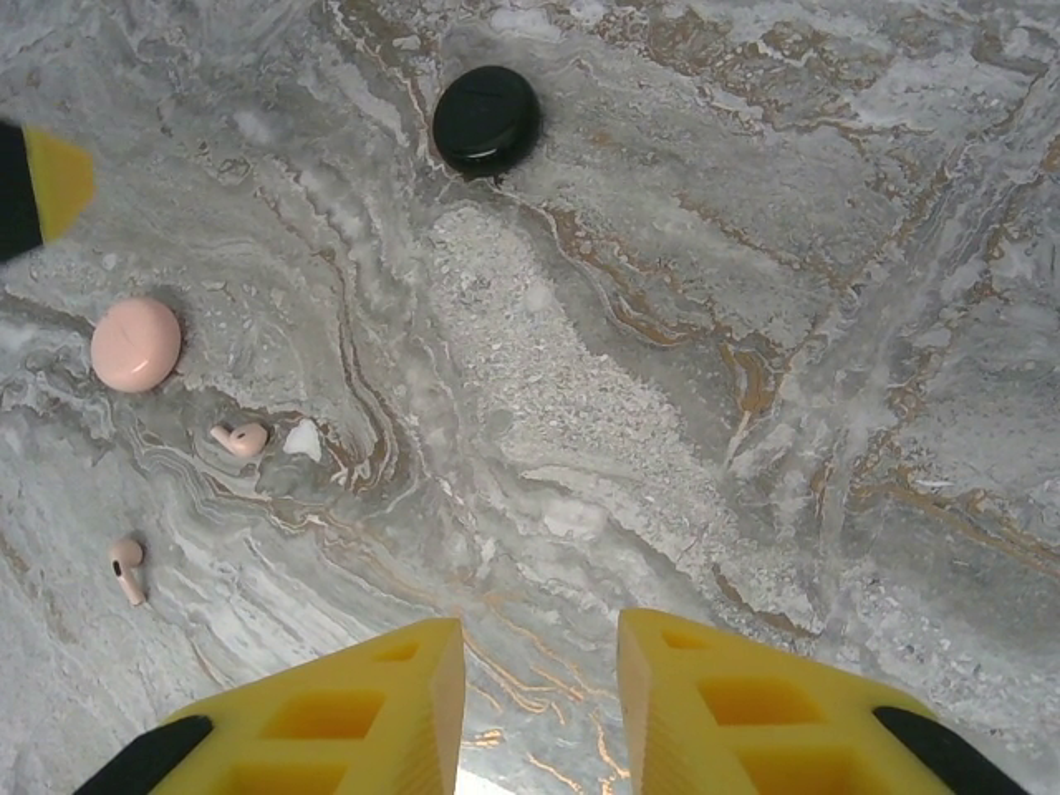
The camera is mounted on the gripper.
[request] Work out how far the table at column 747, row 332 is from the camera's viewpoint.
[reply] 10 inches
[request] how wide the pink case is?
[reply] 2 inches
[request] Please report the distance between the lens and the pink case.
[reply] 13 inches
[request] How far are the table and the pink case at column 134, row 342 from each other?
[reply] 11 inches
